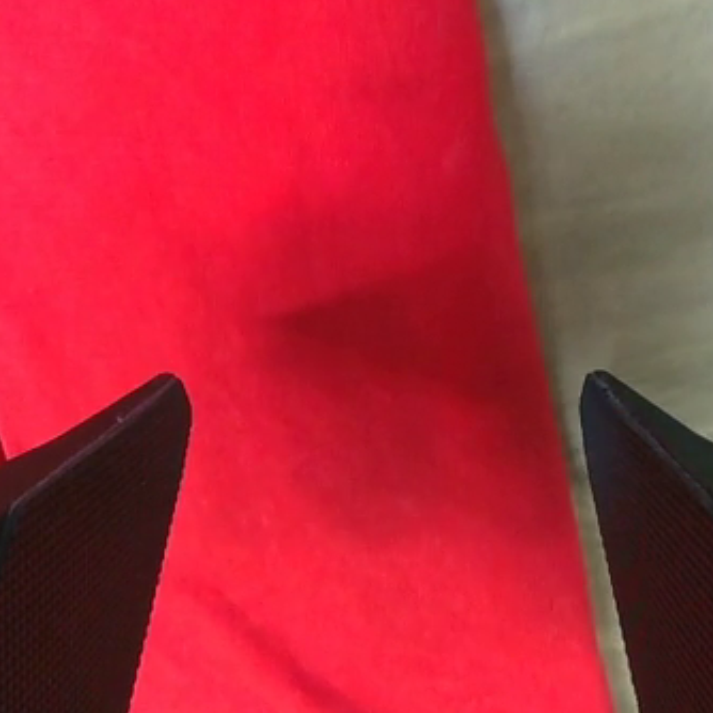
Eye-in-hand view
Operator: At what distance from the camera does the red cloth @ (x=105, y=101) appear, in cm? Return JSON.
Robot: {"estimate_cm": 15.9}
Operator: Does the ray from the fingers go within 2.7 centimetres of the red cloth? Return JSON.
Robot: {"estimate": false}
